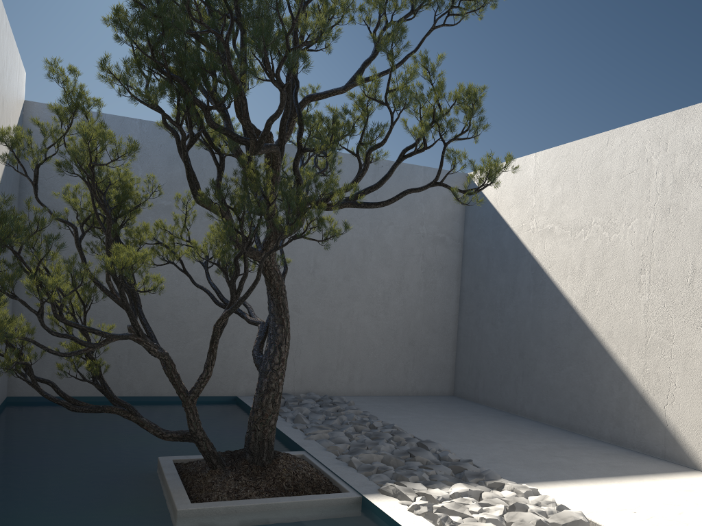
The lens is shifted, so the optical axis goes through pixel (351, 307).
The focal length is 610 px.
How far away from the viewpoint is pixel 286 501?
3244mm

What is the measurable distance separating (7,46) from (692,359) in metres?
5.62

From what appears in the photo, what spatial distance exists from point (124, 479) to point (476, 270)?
4.82 m

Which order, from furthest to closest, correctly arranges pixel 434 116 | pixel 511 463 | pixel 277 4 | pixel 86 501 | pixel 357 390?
pixel 357 390 → pixel 511 463 → pixel 86 501 → pixel 434 116 → pixel 277 4

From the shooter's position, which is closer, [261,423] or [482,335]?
[261,423]

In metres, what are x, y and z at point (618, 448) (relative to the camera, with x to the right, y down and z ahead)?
(2.22, 1.18, 5.02)

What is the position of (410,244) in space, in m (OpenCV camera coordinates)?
(0.71, -0.74, 7.21)

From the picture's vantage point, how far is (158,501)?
10.6 feet

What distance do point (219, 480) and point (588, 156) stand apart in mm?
4402

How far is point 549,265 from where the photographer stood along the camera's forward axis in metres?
6.04

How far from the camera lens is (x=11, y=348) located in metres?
3.11

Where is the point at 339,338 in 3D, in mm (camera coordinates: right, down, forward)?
(-129, 361, 6895)

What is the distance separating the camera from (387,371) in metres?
7.15

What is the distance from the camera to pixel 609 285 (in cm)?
532

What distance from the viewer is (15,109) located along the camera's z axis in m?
5.09

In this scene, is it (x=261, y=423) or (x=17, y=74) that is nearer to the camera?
(x=261, y=423)

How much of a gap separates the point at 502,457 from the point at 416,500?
4.46 feet

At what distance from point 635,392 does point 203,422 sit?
3651 millimetres

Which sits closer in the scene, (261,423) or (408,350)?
(261,423)

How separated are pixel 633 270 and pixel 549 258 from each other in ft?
3.44

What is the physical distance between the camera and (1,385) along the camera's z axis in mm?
5241

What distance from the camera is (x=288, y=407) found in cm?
583

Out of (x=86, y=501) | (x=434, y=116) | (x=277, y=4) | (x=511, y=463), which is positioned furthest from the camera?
(x=511, y=463)
